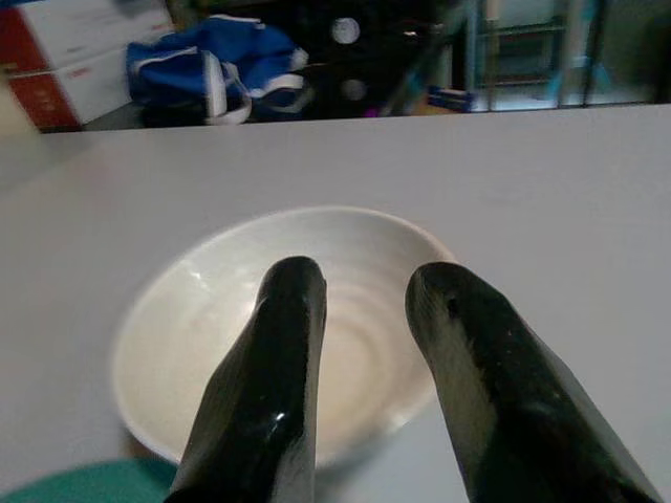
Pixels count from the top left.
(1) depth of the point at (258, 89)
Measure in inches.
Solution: Around 27.9 inches
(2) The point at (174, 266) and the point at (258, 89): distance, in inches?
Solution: Around 21.7 inches
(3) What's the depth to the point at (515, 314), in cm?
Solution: Around 7.5 centimetres
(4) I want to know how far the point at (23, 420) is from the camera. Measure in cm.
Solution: Around 22.0 centimetres
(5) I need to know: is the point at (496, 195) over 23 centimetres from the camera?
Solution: Yes
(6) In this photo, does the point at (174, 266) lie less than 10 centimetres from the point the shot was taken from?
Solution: No
